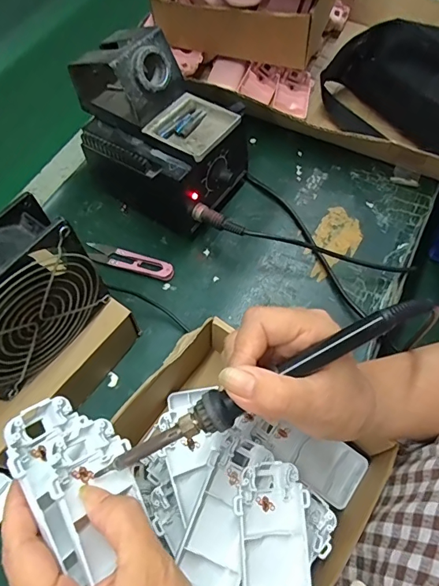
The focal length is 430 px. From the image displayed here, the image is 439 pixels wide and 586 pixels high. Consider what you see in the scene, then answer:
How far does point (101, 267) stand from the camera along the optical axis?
461 mm

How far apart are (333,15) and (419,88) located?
9.85 inches

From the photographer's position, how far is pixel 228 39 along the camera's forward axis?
1.801ft

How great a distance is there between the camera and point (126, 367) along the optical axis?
16.40 inches

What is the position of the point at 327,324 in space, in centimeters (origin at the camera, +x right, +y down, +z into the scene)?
(6.2, 1.8, 25.1)

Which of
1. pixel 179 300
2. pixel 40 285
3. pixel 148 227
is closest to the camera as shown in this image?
pixel 40 285

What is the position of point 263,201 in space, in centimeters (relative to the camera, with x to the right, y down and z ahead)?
(5.2, -10.8, 51.1)

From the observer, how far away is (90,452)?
0.254 metres

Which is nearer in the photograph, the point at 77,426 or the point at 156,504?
the point at 77,426

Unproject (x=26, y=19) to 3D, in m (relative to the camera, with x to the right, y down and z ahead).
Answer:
(-0.372, -0.529, 0.837)

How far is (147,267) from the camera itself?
461mm

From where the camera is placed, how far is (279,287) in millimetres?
456

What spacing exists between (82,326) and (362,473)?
26.1 cm

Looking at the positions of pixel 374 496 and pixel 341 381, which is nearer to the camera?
pixel 341 381

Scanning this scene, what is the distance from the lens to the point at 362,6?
651 mm

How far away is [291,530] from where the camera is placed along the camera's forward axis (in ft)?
0.931

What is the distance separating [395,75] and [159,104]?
0.924 feet

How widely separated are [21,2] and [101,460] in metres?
0.923

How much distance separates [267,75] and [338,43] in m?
0.155

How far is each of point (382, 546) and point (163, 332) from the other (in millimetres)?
253

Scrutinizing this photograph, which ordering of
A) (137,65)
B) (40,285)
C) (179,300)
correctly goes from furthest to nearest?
(179,300)
(137,65)
(40,285)

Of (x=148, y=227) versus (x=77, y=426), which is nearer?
(x=77, y=426)

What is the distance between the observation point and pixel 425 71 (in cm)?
48.7
